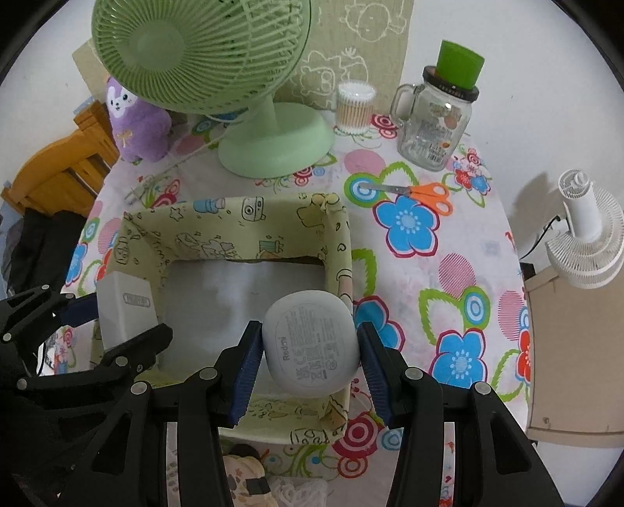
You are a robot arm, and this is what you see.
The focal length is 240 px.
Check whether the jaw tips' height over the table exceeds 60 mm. yes
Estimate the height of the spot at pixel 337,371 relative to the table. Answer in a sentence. It's 121 mm up.
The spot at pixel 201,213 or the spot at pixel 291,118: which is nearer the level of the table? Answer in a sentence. The spot at pixel 291,118 is lower.
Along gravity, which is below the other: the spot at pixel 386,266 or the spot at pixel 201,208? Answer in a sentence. The spot at pixel 386,266 is lower.
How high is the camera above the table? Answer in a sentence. The camera is at 230 mm.
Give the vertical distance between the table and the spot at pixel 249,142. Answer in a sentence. Its height is 22 mm.
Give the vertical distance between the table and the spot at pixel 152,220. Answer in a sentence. Its height is 90 mm.
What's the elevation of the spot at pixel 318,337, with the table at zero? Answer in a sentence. Its height is 122 mm.
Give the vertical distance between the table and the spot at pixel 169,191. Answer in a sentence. Its height is 0 mm.
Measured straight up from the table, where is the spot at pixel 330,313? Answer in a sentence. It's 123 mm up.
